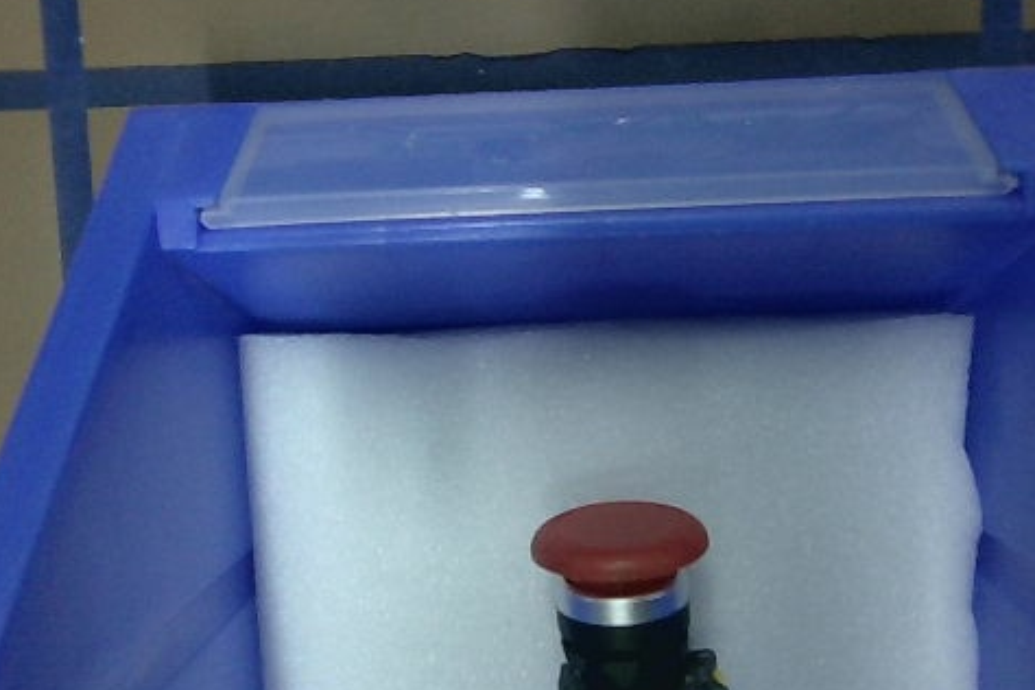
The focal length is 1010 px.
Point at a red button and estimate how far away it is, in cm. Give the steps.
Position in the image: (612, 549)
Edges: (531, 550), (706, 550)
Size in the image = 706 − 531 = 175 px
True size ≈ 3.7 cm
Depth = focal length × true size / size in the image = 1010 × 3.7 / 175 = 21.4 cm
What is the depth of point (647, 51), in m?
0.257
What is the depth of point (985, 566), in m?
0.232
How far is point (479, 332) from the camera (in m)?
0.234
